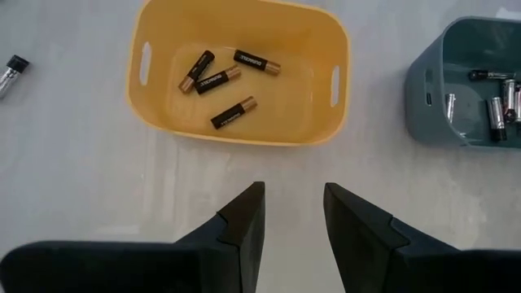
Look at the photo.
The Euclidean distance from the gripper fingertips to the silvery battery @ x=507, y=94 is 0.288 m.
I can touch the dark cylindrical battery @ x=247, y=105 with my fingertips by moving 0.024 m left, 0.013 m up and 0.134 m forward.
